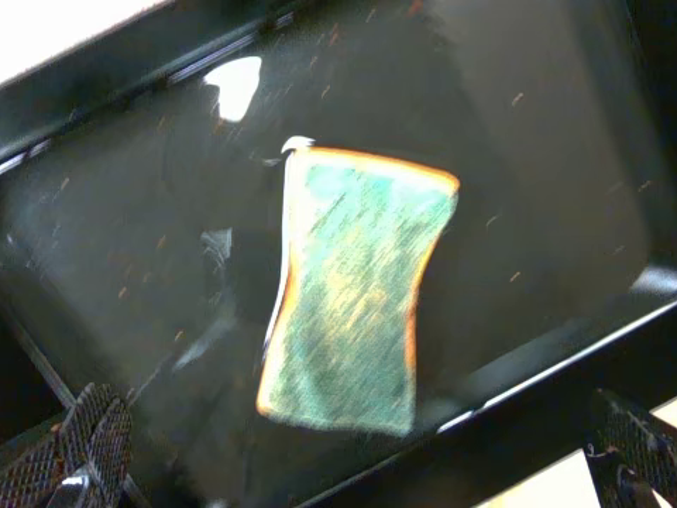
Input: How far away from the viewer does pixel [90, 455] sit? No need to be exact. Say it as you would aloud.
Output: eight centimetres
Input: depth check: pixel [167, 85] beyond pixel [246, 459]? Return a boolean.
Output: false
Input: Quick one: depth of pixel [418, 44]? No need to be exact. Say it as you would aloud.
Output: seventeen centimetres
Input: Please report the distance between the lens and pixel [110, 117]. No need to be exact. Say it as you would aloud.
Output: seventeen centimetres
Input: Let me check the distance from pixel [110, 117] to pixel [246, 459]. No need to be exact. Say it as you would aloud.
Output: fourteen centimetres
